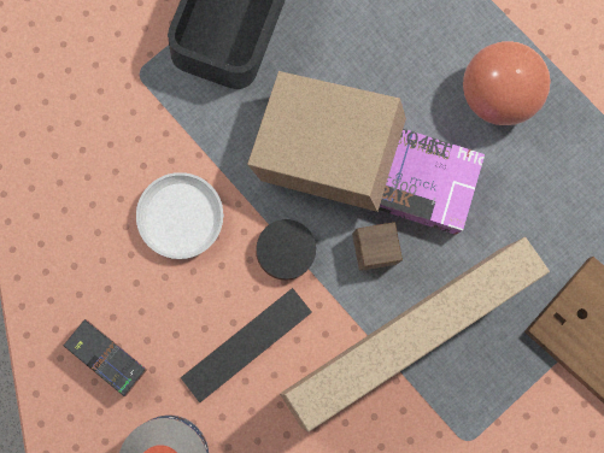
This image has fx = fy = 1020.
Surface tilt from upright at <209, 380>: 90°
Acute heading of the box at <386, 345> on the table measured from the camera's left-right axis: 33°
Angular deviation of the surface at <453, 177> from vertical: 90°
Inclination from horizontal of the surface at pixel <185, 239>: 0°
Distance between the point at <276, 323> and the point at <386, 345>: 105 mm
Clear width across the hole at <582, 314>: 8 mm
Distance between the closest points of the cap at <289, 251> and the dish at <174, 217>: 30 mm
